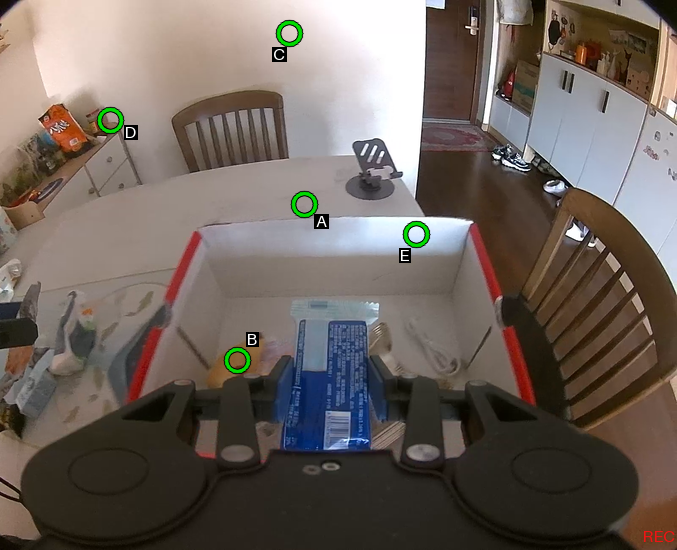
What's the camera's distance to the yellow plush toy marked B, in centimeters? 26.8 centimetres
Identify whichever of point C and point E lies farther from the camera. point C
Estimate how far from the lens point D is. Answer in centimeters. 96.9 centimetres
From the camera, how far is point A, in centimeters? 49.5 centimetres
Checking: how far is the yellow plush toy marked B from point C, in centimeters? 114.3 centimetres
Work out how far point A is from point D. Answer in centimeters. 118.6 centimetres
